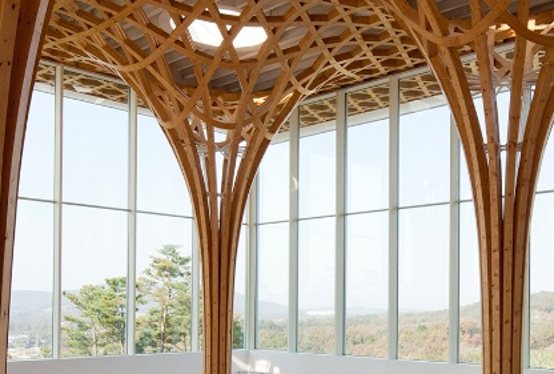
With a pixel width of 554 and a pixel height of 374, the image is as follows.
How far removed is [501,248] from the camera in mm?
14689

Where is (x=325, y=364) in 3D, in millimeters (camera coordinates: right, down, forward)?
(1486, 5364, 26014)

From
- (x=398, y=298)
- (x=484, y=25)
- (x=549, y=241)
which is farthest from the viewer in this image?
(x=398, y=298)

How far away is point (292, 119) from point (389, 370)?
31.4 feet

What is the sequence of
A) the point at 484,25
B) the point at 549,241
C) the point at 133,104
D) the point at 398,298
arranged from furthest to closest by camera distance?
the point at 133,104, the point at 398,298, the point at 549,241, the point at 484,25

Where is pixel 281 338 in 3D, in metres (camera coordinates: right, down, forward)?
(0.19, 5.03, 28.69)

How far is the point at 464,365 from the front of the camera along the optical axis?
21835 millimetres

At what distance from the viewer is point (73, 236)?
26918 millimetres

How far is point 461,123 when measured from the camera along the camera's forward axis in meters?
15.2

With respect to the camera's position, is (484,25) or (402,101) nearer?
(484,25)

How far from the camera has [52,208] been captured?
26.5 metres

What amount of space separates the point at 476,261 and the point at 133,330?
440 inches

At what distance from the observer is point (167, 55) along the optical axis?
25.9 meters

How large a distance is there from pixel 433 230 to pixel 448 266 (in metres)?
1.16

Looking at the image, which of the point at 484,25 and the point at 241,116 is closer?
the point at 484,25

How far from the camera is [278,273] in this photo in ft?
95.7

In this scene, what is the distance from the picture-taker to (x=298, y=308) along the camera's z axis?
2828 centimetres

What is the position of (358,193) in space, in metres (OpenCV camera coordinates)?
(2.54, 0.21, 26.49)

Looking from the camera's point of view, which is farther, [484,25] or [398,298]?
[398,298]

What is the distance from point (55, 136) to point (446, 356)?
13.2 metres

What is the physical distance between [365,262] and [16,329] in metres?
10.1

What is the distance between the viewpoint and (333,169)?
27.6 m

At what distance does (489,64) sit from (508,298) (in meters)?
4.08
